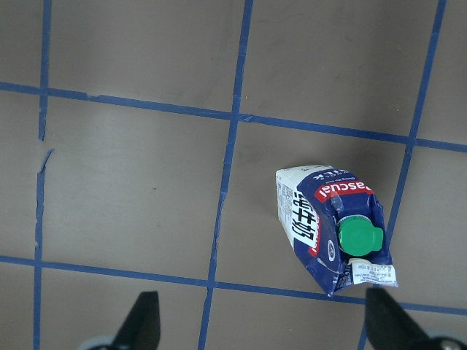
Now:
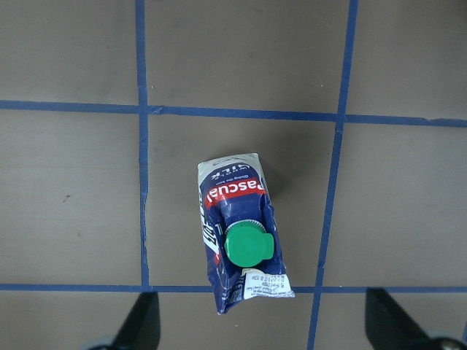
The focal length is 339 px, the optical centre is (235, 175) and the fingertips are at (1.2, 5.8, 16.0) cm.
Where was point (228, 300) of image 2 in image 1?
[337, 284]
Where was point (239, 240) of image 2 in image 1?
[352, 231]
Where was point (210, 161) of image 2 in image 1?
[292, 168]
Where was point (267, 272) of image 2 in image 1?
[374, 262]
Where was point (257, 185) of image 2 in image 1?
[366, 186]
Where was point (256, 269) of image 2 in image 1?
[363, 259]
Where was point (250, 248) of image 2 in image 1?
[361, 239]
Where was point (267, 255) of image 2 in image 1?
[376, 247]
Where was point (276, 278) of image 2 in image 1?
[383, 268]
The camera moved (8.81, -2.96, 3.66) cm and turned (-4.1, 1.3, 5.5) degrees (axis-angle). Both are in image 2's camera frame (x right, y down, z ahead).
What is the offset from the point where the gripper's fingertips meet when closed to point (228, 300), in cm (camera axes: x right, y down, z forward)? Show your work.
Match in image 1: (337, 284)
Lens distortion: small
Corrected for the turn = (337, 284) rotated by (4.1, -1.3, -5.5) degrees = (335, 248)
Shift in x = 335 − 228 = 107 px
Pixels from centre = 335 − 235 = 100 px
Depth = (focal length × move right − pixels from centre × move ahead) ÷ shift = (339 × 8.81 − 100 × 3.66) ÷ 107 = (2986.59 − 366) ÷ 107 = 2620.59 ÷ 107 = 24.5 cm
Right of the camera = (x − centre x) × depth ÷ focal length = (228 − 235) × 24.5 ÷ 339 = -0.5 cm
Down from the camera = (y − centre y) × depth ÷ focal length = (300 − 175) × 24.5 ÷ 339 = 9.0 cm
Offset = (right, down, depth) − fingertips = (-0.5, 9.0, 24.5) − (1.2, 5.8, 16.0) = (-1.7, 3.2, 8.5) cm
Would closing now pinch that exact spot? no
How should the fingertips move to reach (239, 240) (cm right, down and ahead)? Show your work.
Match in image 1: (352, 231)
Lens distortion: small
Corrected for the turn = (352, 231) rotated by (4.1, -1.3, -5.5) degrees = (346, 195)
Shift in x = 346 − 239 = 107 px
Pixels from centre = 346 − 235 = 111 px
Depth = (focal length × move right − pixels from centre × move ahead) ÷ shift = (339 × 8.81 − 111 × 3.66) ÷ 107 = (2986.59 − 406.26) ÷ 107 = 2580.33 ÷ 107 = 24.1 cm
Right of the camera = (x − centre x) × depth ÷ focal length = (239 − 235) × 24.1 ÷ 339 = 0.3 cm
Down from the camera = (y − centre y) × depth ÷ focal length = (240 − 175) × 24.1 ÷ 339 = 4.6 cm
Offset = (right, down, depth) − fingertips = (0.3, 4.6, 24.1) − (1.2, 5.8, 16.0) = (-0.9, -1.2, 8.1) cm
Would closing now pinch that exact spot? no
